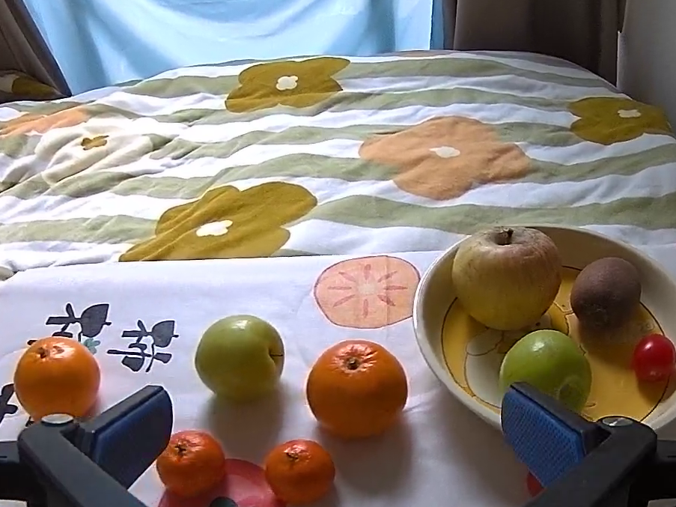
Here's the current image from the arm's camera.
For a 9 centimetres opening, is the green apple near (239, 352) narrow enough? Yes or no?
yes
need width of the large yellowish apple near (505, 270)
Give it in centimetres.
7.0 centimetres
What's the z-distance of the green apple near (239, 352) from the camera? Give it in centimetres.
32.2 centimetres
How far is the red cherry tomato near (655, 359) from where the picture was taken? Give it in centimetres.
30.4 centimetres
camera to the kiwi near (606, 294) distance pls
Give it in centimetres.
33.7 centimetres
